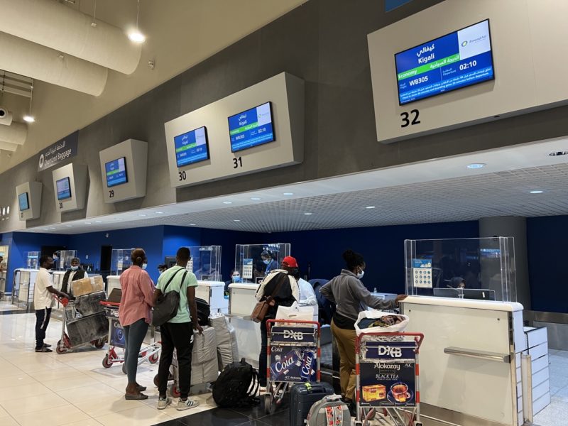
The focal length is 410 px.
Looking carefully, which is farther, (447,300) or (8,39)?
(8,39)

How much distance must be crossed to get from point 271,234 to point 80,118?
24.1ft

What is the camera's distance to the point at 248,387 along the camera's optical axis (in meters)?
4.35

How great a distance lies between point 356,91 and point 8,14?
594 centimetres

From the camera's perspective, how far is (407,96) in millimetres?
3479

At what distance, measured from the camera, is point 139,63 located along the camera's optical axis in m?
7.95

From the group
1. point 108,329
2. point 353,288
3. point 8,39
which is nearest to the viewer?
point 353,288

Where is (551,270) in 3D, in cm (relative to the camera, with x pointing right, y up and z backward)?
(535, -114, -823)

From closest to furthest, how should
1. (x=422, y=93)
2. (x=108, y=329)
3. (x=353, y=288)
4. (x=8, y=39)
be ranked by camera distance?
1. (x=422, y=93)
2. (x=353, y=288)
3. (x=108, y=329)
4. (x=8, y=39)

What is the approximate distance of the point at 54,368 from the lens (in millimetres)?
5824

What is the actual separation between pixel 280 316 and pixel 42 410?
2.56 meters

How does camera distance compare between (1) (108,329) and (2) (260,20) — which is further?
(1) (108,329)

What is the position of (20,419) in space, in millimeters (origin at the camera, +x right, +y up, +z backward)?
(-2476, -1948, -3875)

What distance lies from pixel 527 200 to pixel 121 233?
11097mm

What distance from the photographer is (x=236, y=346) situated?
5000mm

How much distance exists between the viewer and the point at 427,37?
334cm

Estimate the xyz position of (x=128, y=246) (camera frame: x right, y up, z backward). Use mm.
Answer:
(-4761, -1030, -12578)

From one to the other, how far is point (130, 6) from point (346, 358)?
780 cm

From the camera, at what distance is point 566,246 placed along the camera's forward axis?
26.6 feet

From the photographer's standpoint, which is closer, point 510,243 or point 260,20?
point 510,243

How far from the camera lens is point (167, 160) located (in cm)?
682

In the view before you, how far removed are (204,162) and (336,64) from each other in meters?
2.35

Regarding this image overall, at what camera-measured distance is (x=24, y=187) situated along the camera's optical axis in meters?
12.0
